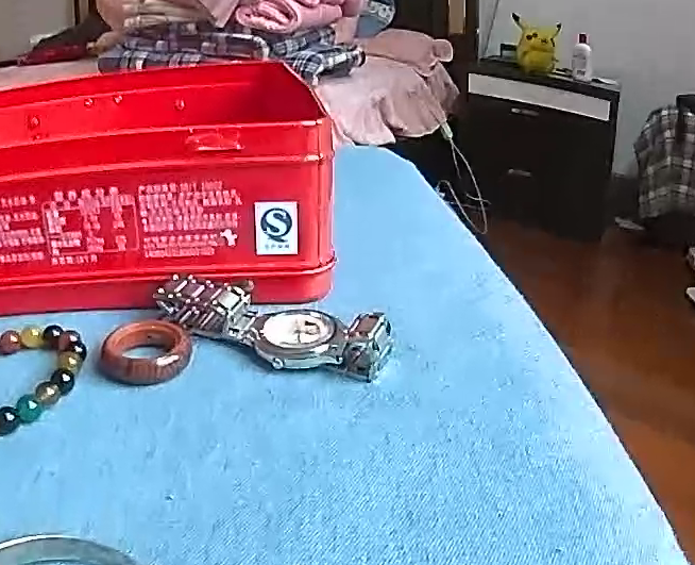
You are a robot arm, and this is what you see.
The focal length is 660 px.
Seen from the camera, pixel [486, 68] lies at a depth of 197 cm.
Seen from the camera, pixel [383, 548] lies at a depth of 14 cm.
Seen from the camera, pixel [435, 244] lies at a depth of 32 cm.
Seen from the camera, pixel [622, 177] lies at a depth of 220 cm.
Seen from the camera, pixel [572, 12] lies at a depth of 211 cm.
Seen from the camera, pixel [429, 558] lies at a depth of 14 cm.
